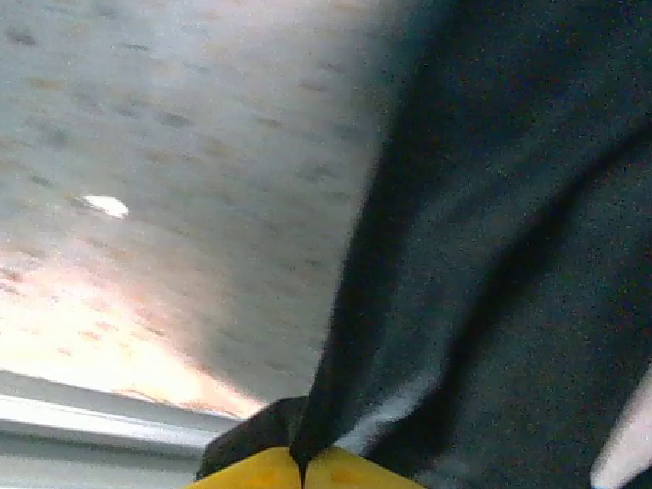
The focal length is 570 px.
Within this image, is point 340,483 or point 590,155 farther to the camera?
point 590,155

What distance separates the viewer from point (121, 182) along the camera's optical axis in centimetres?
9.6

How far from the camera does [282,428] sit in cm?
9.7

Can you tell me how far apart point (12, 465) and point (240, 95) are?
102 millimetres

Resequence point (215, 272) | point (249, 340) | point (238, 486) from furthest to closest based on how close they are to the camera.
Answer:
point (249, 340) > point (215, 272) > point (238, 486)

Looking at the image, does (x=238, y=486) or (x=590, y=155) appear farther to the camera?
(x=590, y=155)

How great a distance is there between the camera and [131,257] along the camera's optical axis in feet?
0.352

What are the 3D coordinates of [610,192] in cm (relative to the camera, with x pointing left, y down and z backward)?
(-8.3, -1.5, -17.0)

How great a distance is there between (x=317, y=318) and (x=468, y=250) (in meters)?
0.043

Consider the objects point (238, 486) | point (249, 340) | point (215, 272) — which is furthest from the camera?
point (249, 340)

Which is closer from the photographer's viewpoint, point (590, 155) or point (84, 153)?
point (84, 153)

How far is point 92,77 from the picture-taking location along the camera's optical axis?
83 millimetres

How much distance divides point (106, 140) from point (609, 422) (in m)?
0.213

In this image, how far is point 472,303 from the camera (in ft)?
0.537

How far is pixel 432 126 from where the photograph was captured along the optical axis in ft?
0.408

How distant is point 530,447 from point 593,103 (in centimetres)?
12.7

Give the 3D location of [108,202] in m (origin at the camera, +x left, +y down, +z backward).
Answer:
(0.038, -0.007, -0.097)

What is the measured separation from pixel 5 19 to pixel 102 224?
0.037 m

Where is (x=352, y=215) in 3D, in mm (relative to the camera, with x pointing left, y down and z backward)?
(-6, -7, -132)

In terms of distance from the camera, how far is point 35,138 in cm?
8.4

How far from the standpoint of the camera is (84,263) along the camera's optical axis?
10.3 centimetres

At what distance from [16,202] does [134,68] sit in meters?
0.029

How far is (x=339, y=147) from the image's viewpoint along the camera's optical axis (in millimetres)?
117
